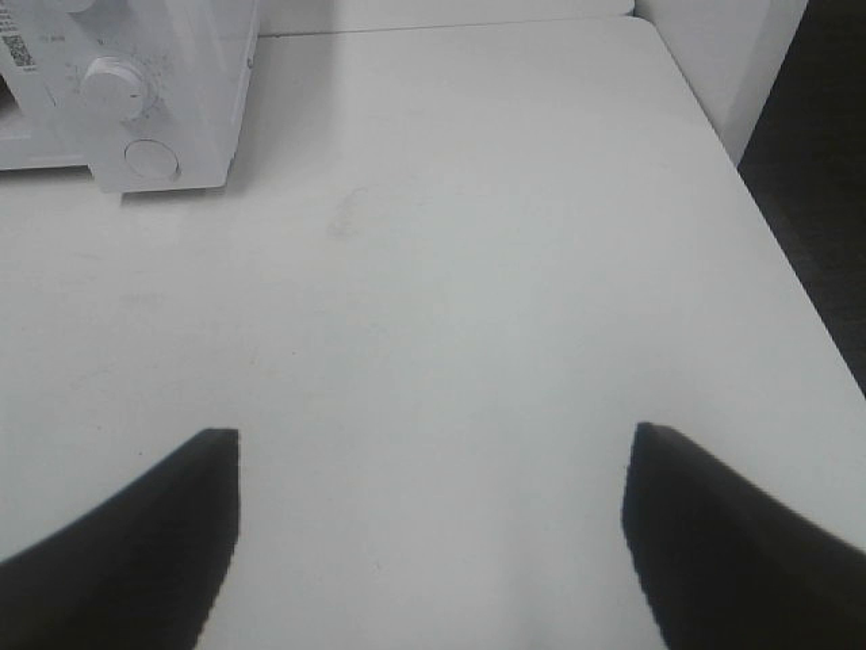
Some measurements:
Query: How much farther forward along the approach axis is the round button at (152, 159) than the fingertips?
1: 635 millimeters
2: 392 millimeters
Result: 2
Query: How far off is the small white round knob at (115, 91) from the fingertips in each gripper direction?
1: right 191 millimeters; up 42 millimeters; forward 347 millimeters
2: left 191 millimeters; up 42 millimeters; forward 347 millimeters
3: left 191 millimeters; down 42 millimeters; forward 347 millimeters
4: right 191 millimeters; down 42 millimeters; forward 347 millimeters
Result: 2
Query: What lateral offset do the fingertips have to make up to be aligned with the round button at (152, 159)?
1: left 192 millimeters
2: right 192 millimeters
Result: 1
